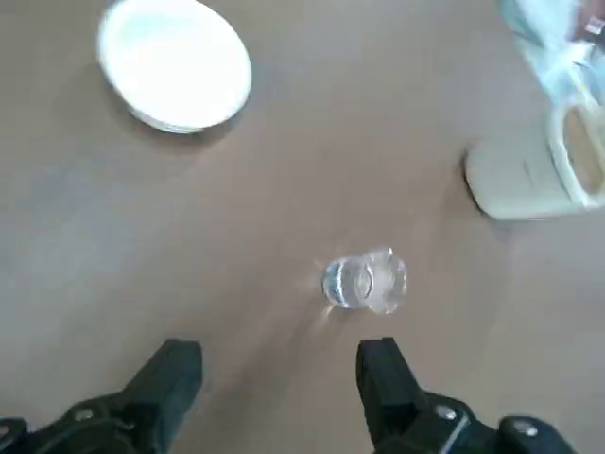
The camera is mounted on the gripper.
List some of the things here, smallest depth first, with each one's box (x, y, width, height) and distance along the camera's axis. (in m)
1. white container: [97, 0, 154, 133], 0.347 m
2. white container: [465, 103, 140, 116], 0.411 m

